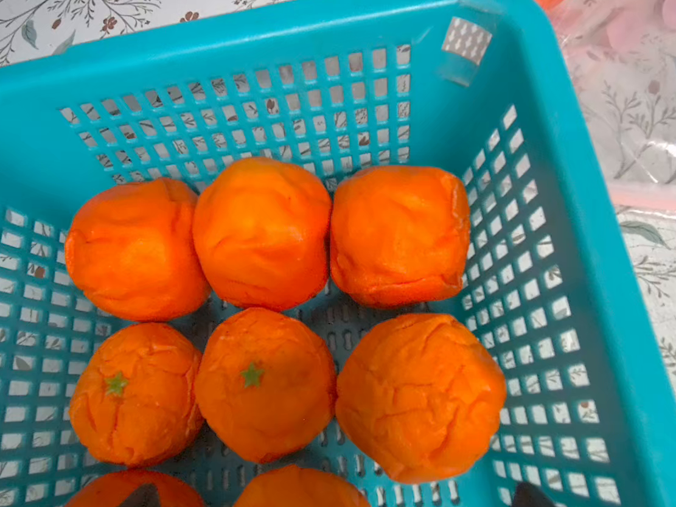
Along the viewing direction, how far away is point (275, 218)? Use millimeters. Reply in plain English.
Roughly 179 mm.
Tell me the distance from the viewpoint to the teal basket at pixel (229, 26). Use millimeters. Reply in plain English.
Maybe 172 mm.
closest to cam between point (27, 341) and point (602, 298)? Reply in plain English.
Point (602, 298) is closest.
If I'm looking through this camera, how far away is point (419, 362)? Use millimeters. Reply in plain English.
That's 161 mm.
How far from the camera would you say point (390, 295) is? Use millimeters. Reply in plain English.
About 190 mm.
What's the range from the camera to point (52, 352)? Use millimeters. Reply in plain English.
Depth: 197 mm.
